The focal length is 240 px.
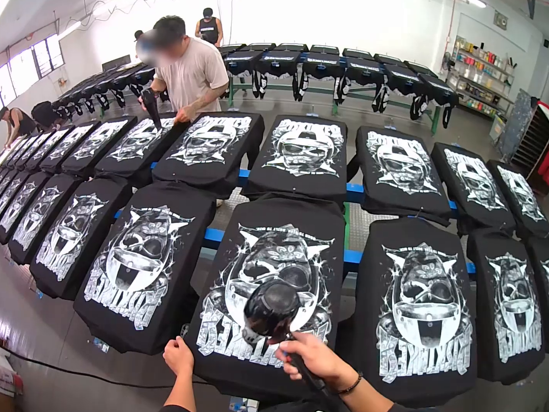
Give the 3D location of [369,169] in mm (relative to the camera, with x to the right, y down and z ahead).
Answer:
(435, -171, 1031)

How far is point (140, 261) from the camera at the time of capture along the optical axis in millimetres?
733

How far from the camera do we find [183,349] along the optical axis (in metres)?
0.519

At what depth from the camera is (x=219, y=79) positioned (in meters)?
1.270

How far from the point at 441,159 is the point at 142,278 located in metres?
1.596

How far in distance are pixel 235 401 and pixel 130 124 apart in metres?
1.810

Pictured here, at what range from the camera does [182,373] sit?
442 mm

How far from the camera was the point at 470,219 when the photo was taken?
797mm

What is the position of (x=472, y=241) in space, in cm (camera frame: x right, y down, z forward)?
(86.3, 15.1, 76.1)

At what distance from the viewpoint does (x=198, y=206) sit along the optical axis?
907 mm

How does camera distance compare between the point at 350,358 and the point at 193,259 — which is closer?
the point at 350,358

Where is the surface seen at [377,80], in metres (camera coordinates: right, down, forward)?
(1.179, -1.460, 2.280)

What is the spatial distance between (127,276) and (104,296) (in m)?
0.122

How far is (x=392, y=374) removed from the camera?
1.513 feet

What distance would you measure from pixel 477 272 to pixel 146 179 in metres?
1.550

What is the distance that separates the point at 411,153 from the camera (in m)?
1.105

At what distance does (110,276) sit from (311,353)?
75.1cm

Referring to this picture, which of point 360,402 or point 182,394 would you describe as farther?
point 182,394

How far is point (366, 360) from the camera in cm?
52.1

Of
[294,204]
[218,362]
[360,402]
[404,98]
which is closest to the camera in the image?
[360,402]

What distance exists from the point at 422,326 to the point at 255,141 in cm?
122.8

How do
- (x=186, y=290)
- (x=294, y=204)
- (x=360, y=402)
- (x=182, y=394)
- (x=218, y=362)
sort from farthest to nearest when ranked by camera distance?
(x=294, y=204) > (x=186, y=290) > (x=218, y=362) > (x=182, y=394) > (x=360, y=402)
